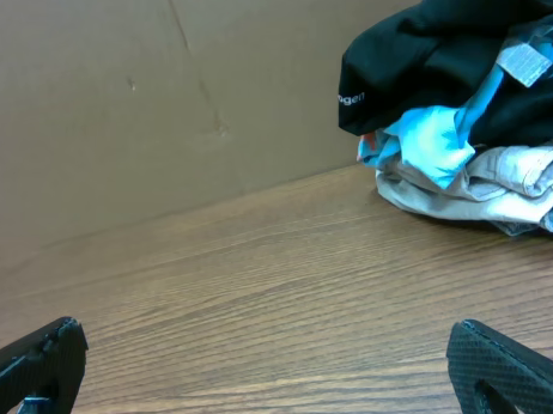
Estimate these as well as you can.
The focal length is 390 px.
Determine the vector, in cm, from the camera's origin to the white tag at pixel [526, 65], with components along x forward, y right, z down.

(34.8, 23.5, -11.9)

